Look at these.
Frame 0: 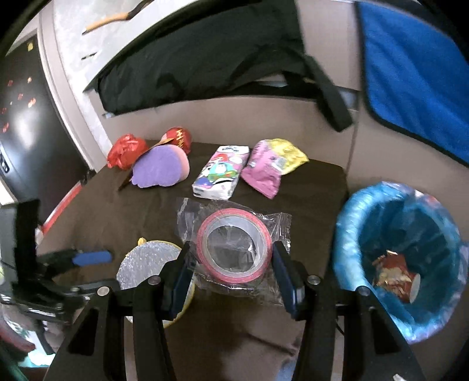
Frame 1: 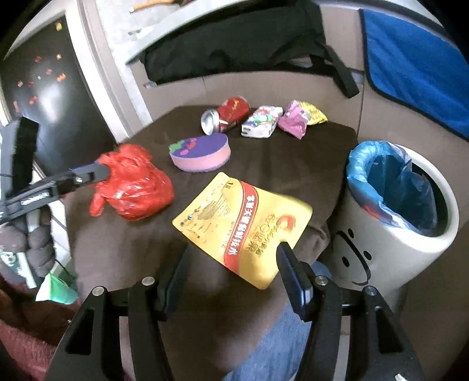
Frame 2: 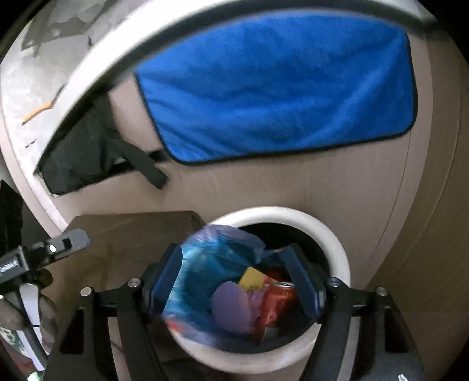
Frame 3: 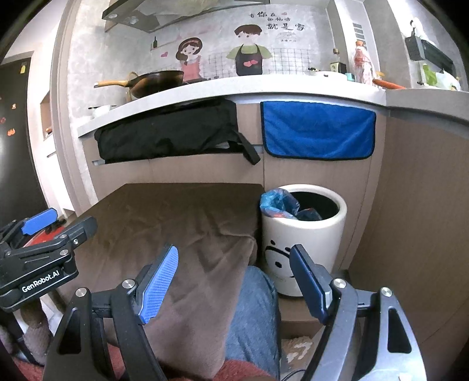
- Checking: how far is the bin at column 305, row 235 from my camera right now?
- It's roughly 35.7 cm from the lens.
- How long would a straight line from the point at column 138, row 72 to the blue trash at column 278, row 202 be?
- Roughly 136.6 cm in a straight line.
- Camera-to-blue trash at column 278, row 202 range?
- 52.1 cm.
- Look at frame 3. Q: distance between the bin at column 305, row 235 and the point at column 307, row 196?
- Roughly 20.7 cm.
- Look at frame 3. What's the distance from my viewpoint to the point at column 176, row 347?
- It's about 15.5 cm away.
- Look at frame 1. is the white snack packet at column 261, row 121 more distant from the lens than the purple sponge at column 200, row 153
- Yes
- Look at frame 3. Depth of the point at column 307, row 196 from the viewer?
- Roughly 53.1 cm.
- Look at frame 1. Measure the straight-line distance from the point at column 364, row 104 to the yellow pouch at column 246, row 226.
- Looks like 31.8 cm.
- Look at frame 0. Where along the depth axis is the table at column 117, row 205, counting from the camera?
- Maybe 29.1 cm.
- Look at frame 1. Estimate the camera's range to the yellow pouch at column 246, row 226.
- Depth: 19.3 cm.
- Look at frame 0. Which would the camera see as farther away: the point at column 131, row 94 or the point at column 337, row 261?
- The more distant is the point at column 131, row 94.
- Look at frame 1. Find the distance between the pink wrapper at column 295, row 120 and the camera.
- Somewhere near 28.4 cm.
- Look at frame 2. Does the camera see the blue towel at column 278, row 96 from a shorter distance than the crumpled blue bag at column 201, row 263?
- Yes
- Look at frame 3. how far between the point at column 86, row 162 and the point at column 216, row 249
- They're about 94.2 cm apart.
